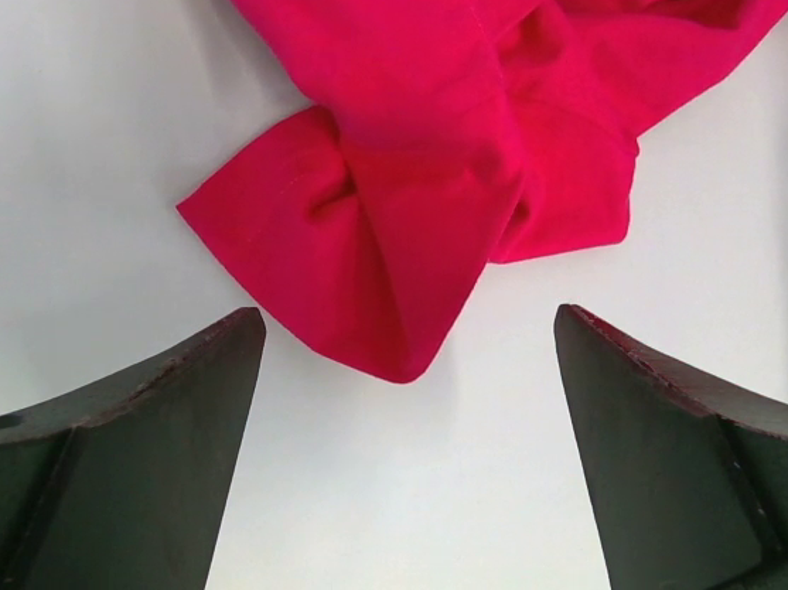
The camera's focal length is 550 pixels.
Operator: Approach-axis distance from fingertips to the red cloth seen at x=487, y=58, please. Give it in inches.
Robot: 2.7 inches.
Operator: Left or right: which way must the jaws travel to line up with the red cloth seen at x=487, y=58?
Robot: Right.
